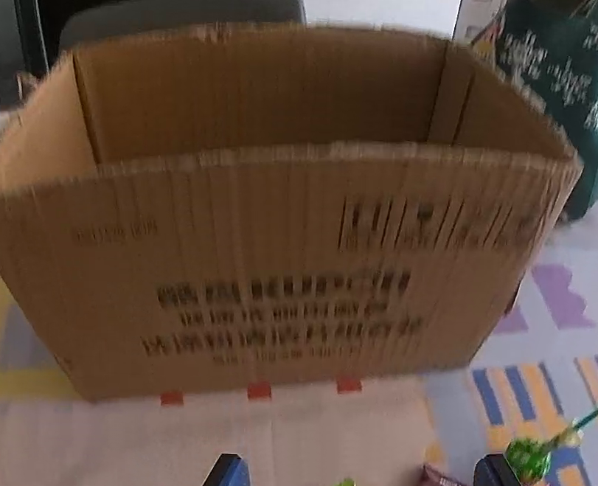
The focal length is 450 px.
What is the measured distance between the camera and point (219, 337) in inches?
7.83

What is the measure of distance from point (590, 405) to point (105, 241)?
0.922 feet

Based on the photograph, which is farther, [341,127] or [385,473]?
[341,127]

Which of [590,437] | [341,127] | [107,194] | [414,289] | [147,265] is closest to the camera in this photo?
[107,194]

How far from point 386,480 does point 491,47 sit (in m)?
0.318

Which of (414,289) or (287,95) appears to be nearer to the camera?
(414,289)

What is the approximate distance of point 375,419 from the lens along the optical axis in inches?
8.91

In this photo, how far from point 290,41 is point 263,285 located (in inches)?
6.00

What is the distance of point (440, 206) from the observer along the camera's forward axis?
0.155 meters

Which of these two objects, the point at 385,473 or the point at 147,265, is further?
the point at 385,473

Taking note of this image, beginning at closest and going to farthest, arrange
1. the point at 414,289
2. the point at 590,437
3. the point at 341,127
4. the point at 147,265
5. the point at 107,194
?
the point at 107,194
the point at 147,265
the point at 414,289
the point at 590,437
the point at 341,127

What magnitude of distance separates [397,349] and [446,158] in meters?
0.117

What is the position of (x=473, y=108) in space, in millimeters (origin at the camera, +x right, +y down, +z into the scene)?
(95, -81, 237)

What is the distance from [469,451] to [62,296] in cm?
21.3

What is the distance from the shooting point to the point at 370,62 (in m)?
0.259

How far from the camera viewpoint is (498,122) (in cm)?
21.4

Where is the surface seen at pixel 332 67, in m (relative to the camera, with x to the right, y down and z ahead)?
(0.017, -0.107, 0.260)

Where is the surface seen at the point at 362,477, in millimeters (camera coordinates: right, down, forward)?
(30, 116, 202)

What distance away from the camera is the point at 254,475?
7.99 inches

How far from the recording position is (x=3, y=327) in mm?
272

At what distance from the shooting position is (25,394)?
0.233 meters

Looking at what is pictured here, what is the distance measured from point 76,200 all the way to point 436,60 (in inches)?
8.67

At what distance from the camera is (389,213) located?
0.510 feet
